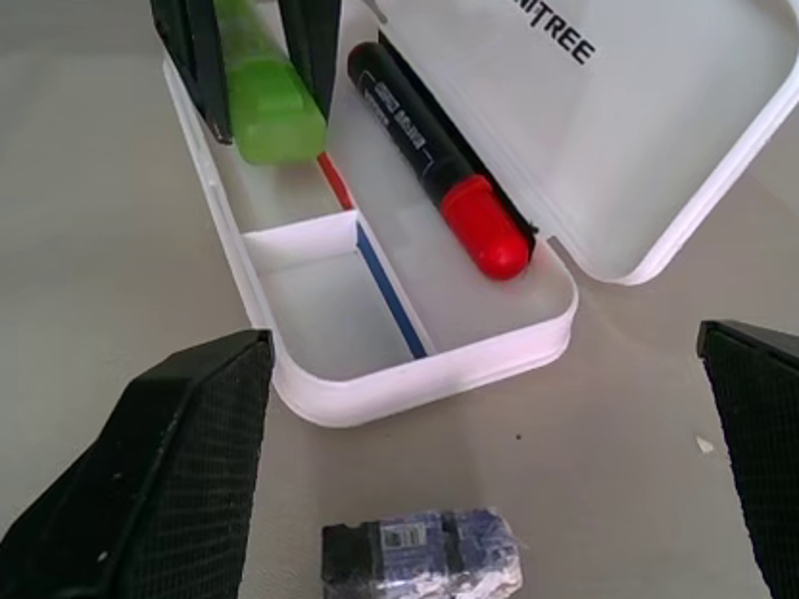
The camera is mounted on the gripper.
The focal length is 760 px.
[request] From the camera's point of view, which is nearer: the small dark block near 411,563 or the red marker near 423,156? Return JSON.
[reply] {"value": "small dark block"}
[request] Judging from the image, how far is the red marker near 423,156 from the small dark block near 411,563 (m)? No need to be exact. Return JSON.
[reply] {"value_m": 0.14}
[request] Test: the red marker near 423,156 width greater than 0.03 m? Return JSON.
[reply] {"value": false}
